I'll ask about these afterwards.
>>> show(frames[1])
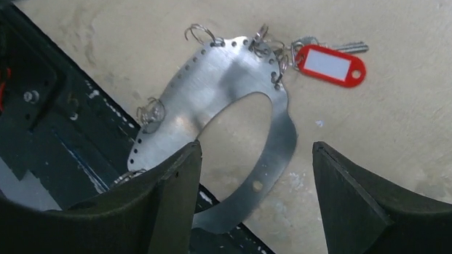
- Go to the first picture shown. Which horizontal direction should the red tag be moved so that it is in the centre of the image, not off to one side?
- left
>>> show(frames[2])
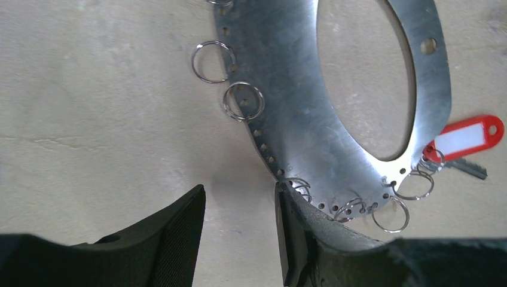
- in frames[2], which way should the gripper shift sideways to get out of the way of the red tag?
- left
